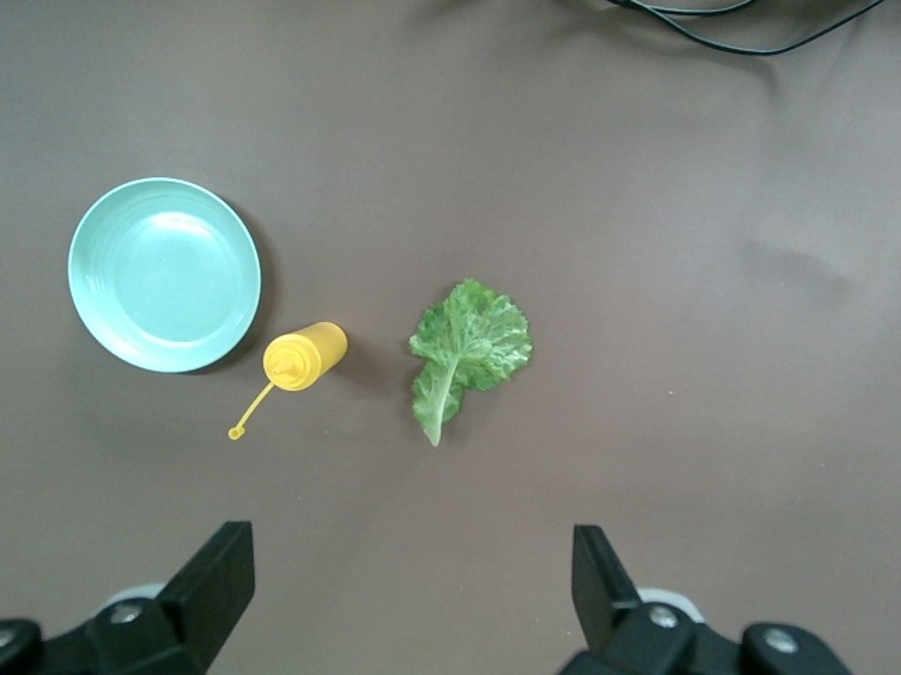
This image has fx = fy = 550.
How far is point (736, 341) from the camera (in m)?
0.59
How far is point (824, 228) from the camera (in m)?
0.57
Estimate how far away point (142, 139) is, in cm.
56.5
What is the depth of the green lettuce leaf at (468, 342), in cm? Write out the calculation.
True size: about 14.0 cm
Opposite edges: (414, 393), (511, 304)
Size in the image = sqrt((511 - 414)^2 + (393 - 304)^2) = 132 px
Distance = focal length * true size / size in the image = 550 * 14.0 / 132 = 58.3 cm
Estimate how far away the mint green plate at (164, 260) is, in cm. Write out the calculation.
True size: about 19.8 cm
Opposite edges: (94, 204), (235, 345)
Size in the image = sqrt((235 - 94)^2 + (345 - 204)^2) = 199 px
Distance = focal length * true size / size in the image = 550 * 19.8 / 199 = 54.7 cm
